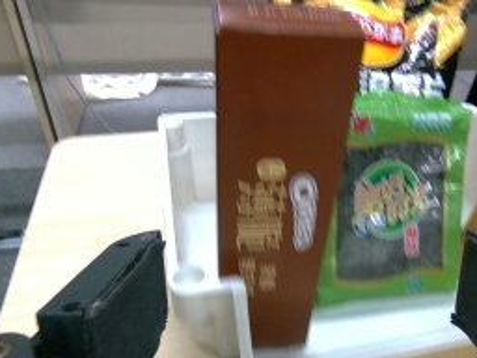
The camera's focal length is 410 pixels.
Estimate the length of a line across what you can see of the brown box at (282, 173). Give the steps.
True size ~ 5.2 cm
Edges: (218, 173), (340, 173)
Apparent size = 340 - 218 = 122 px
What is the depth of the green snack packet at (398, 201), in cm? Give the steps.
True size ~ 13.4 cm
Edges: (386, 295), (413, 97)
Apparent size = sqrt((413 - 386)**2 + (295 - 97)**2) = 200 px
Depth = focal length * true size / apparent size = 410 * 13.4 / 200 = 27.5 cm
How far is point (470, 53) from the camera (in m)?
1.70
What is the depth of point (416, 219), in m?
0.27
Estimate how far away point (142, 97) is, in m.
2.04
